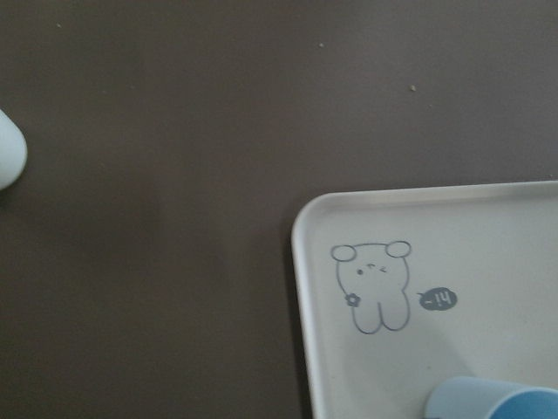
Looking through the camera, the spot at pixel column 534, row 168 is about 322 mm away.
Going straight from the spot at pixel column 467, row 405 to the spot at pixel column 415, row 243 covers 110 mm.
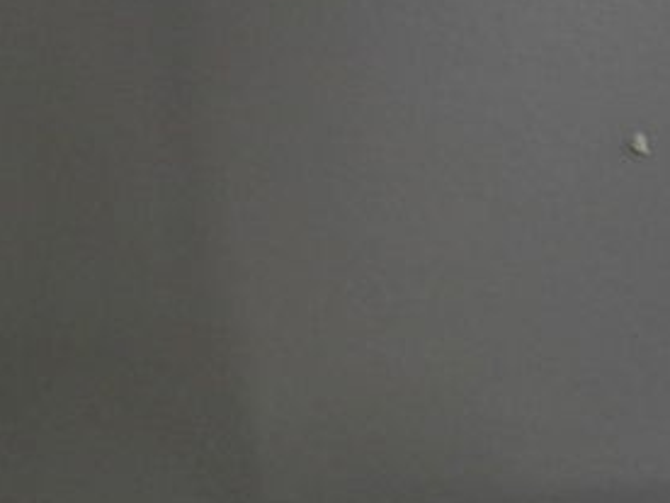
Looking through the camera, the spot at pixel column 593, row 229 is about 257 mm away.
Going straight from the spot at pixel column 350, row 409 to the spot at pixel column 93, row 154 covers 78 mm.
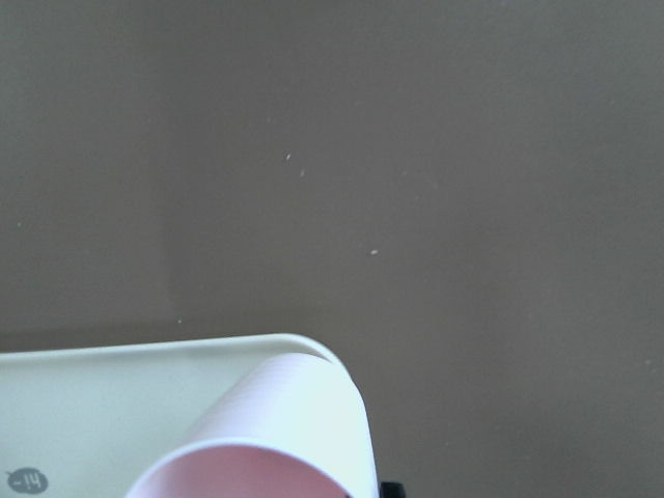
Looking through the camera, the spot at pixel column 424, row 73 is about 214 mm away.
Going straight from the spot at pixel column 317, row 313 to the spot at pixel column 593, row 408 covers 130 mm.
